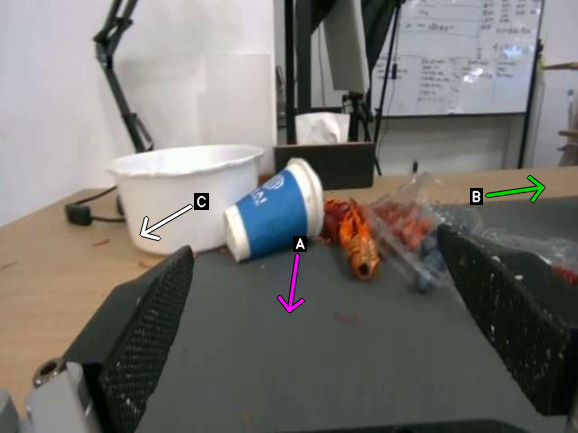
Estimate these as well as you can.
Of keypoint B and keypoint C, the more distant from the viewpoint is keypoint B.
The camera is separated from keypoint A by 29 centimetres.
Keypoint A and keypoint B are 68 centimetres apart.
